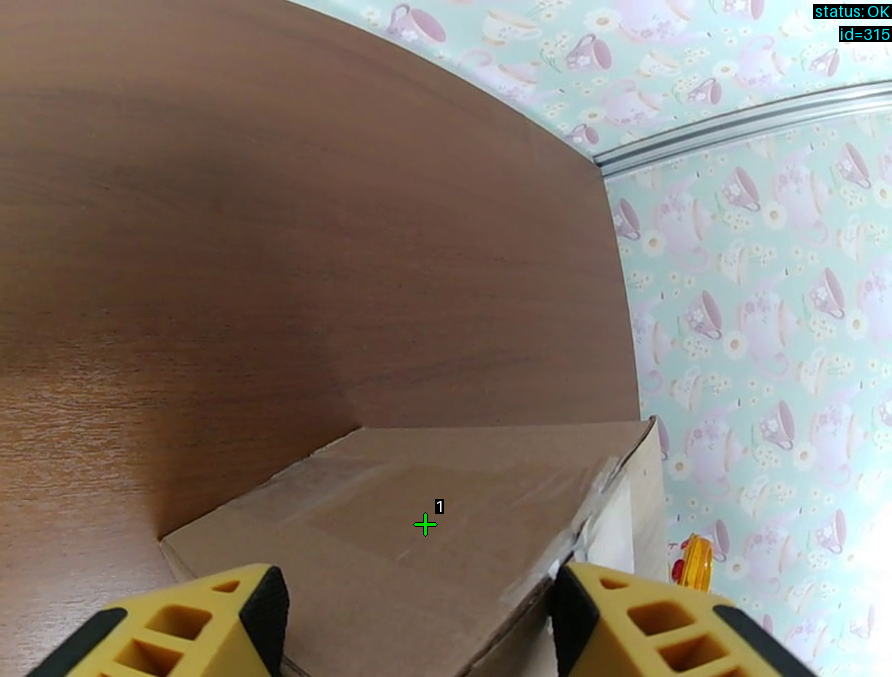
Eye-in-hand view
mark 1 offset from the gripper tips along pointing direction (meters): 0.034
